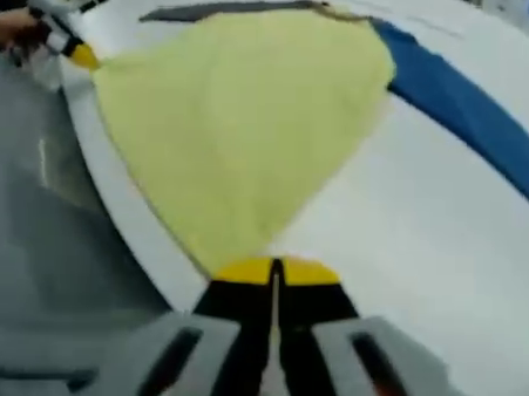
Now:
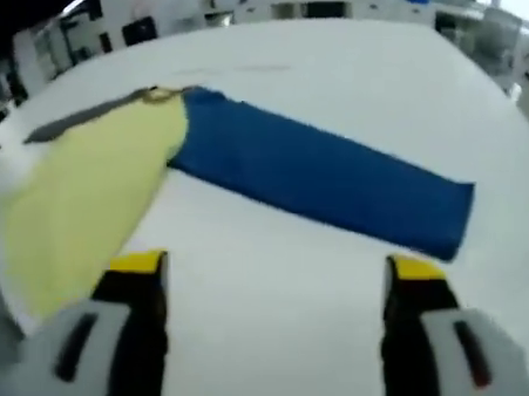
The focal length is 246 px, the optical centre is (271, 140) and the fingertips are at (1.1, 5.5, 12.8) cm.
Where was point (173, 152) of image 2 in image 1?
[386, 77]
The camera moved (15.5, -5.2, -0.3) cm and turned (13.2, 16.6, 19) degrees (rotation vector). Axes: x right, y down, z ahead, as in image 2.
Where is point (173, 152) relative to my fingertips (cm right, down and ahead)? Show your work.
In image 1: (386, 77)
Lens distortion: too large to triangulate
Depth ≈ 28.1 cm
Right of the camera ≈ -11.9 cm
Down from the camera ≈ 1.5 cm
From the fingertips = (right, down, depth) - fingertips = (-11.9, 1.5, 28.1) - (1.1, 5.5, 12.8) = (-13.0, -4.0, 15.3) cm
Between the fingers? no
